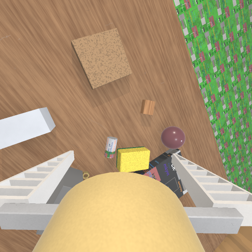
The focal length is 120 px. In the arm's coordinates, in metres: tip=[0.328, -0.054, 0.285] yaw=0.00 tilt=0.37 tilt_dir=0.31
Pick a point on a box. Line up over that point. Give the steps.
Box: at (102, 57)
Spot straight below the gripper: (96, 123)
Offset right in the image ≈ 0.012 m
Offset up in the image ≈ 0.148 m
Image right, in the arm's axes = (cos(yaw), sin(yaw)) = (cos(0.00), sin(0.00)) = (1.000, 0.000)
Image up, in the arm's axes = (-sin(yaw), cos(yaw)) = (0.000, 1.000)
Move = offset right × image right + offset up × image up = 0.012 × (1.000, 0.000) + 0.148 × (0.000, 1.000) = (0.012, 0.148) m
Goal = tip + move = (0.328, -0.054) + (0.012, 0.148) = (0.340, 0.094) m
Distance to move = √(0.012² + 0.148²) = 0.148 m
Already lined up (within 0.02 m)? 0.148 ≥ 0.02, so no
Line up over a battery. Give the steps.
Battery: at (110, 147)
Spot straight below the gripper: (96, 123)
Offset right in the image ≈ 0.032 m
Offset up in the image ≈ -0.055 m
Image right, in the arm's axes = (cos(yaw), sin(yaw)) = (cos(0.00), sin(0.00)) = (1.000, 0.000)
Image up, in the arm's axes = (-sin(yaw), cos(yaw)) = (0.000, 1.000)
Move = offset right × image right + offset up × image up = 0.032 × (1.000, 0.000) + (-0.055) × (0.000, 1.000) = (0.032, -0.055) m
Goal = tip + move = (0.328, -0.054) + (0.032, -0.055) = (0.360, -0.109) m
Distance to move = √(0.032² + (-0.055)²) = 0.064 m
Already lined up (within 0.02 m)? 0.064 ≥ 0.02, so no
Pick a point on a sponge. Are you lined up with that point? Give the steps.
Sponge: at (133, 158)
Spot straight below the gripper: (96, 123)
Offset right in the image ≈ 0.088 m
Offset up in the image ≈ -0.089 m
Image right, in the arm's axes = (cos(yaw), sin(yaw)) = (cos(0.00), sin(0.00)) = (1.000, 0.000)
Image up, in the arm's axes = (-sin(yaw), cos(yaw)) = (0.000, 1.000)
Move = offset right × image right + offset up × image up = 0.088 × (1.000, 0.000) + (-0.089) × (0.000, 1.000) = (0.088, -0.089) m
Goal = tip + move = (0.328, -0.054) + (0.088, -0.089) = (0.416, -0.143) m
Distance to move = √(0.088² + (-0.089)²) = 0.125 m
Lined up (within 0.02 m)? 0.125 ≥ 0.02, so no
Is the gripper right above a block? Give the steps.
Block: at (25, 127)
Spot straight below the gripper: (96, 123)
Offset right in the image ≈ -0.125 m
Offset up in the image ≈ 0.009 m (measured parallel to the ground, though from here the point appears below the landing spot)
Image right, in the arm's axes = (cos(yaw), sin(yaw)) = (cos(0.00), sin(0.00)) = (1.000, 0.000)
Image up, in the arm's axes = (-sin(yaw), cos(yaw)) = (0.000, 1.000)
Move = offset right × image right + offset up × image up = -0.125 × (1.000, 0.000) + 0.009 × (0.000, 1.000) = (-0.125, 0.009) m
Goal = tip + move = (0.328, -0.054) + (-0.125, 0.009) = (0.203, -0.045) m
Distance to move = √((-0.125)² + 0.009²) = 0.125 m
Lined up (within 0.02 m)? 0.125 ≥ 0.02, so no
